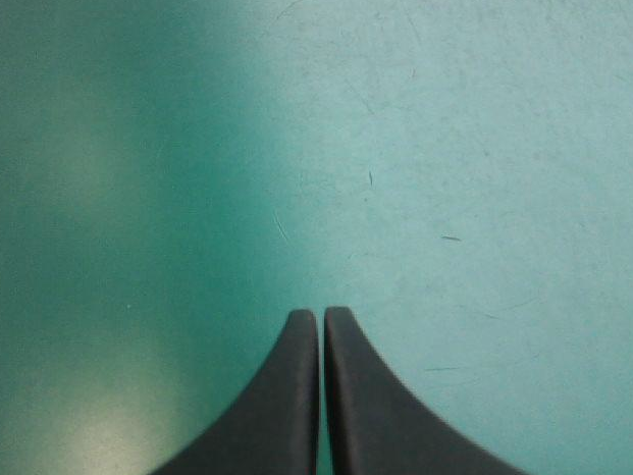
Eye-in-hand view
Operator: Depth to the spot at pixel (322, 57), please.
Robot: 11.2 in.
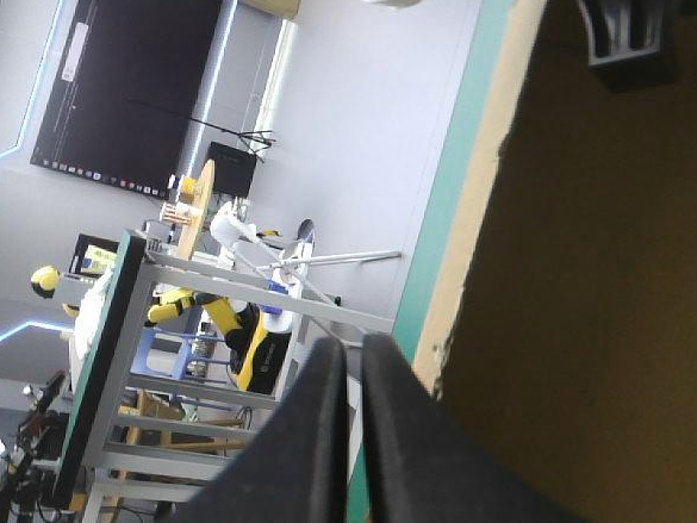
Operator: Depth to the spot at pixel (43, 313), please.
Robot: 233.1 in.
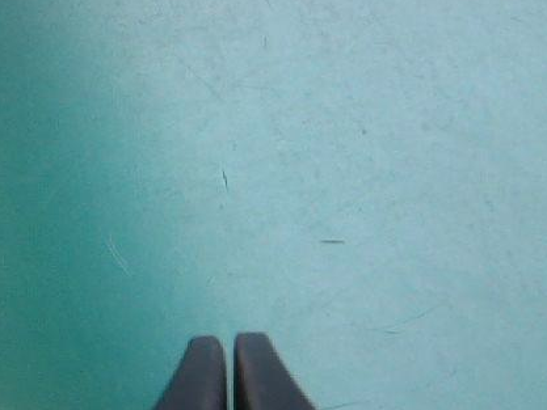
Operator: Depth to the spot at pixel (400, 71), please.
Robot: 11.4 in.
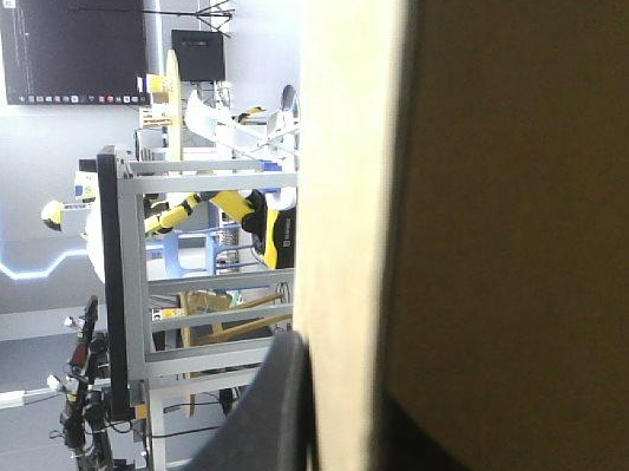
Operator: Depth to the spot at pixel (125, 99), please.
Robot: 230.1 in.
